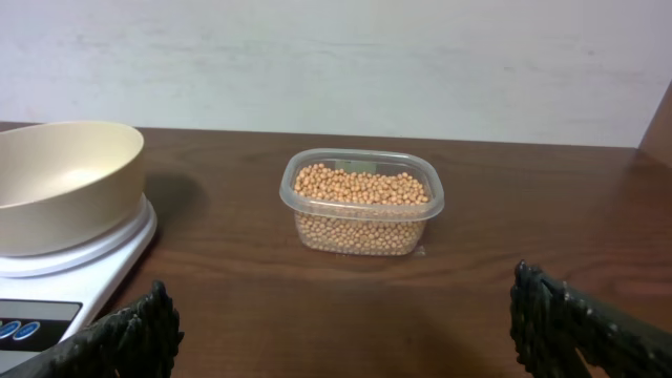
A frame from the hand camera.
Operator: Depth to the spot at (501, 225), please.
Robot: 40.2 cm.
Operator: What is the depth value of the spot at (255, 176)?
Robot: 47.9 cm.
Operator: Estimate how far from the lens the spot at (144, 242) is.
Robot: 33.3 cm.
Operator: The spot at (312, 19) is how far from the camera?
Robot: 51.0 cm.
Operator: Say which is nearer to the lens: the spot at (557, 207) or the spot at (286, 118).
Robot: The spot at (557, 207).
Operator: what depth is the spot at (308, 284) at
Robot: 31.6 cm.
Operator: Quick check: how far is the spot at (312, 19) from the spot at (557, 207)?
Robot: 43.1 cm.
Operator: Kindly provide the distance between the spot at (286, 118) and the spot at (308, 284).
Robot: 35.3 cm.
